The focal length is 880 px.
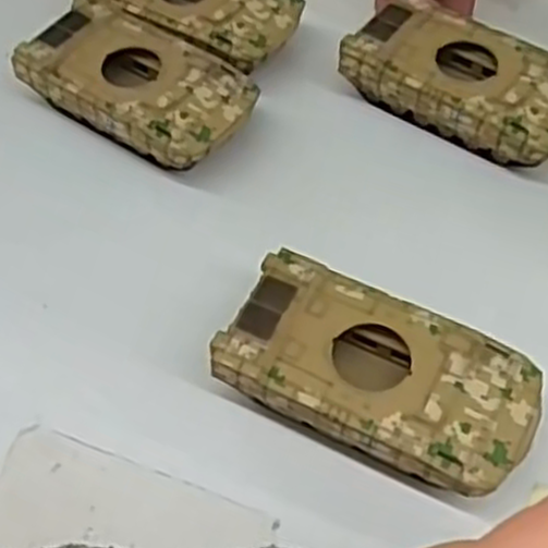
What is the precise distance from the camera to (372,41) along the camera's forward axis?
14.22 inches

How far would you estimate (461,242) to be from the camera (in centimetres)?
33.8

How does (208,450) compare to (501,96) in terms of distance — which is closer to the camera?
(208,450)

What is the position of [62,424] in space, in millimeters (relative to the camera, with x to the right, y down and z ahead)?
(-70, 50, 287)

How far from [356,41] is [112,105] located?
0.102 m

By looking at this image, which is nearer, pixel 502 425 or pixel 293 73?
pixel 502 425

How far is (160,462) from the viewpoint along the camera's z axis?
0.282 m

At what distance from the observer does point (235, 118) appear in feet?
1.128

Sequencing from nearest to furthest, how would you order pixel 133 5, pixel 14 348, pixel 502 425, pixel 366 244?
pixel 502 425, pixel 14 348, pixel 366 244, pixel 133 5

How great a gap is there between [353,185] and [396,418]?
0.390 feet

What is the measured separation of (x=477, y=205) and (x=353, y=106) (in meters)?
0.068

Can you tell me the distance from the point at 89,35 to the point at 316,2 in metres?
0.104

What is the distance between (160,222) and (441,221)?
0.109m

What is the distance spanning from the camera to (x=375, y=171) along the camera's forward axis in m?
0.358

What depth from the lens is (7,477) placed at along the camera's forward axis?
275 mm

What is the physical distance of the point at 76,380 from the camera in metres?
0.298

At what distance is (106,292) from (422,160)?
0.138 m

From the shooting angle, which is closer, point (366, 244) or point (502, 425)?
point (502, 425)

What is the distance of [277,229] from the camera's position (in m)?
0.340

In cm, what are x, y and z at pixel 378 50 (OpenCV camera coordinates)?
(4.2, -9.0, 35.9)

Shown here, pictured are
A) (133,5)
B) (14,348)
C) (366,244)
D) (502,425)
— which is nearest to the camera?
(502,425)

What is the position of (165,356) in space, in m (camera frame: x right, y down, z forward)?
(-0.038, 0.029, 0.307)

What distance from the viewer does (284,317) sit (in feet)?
0.929
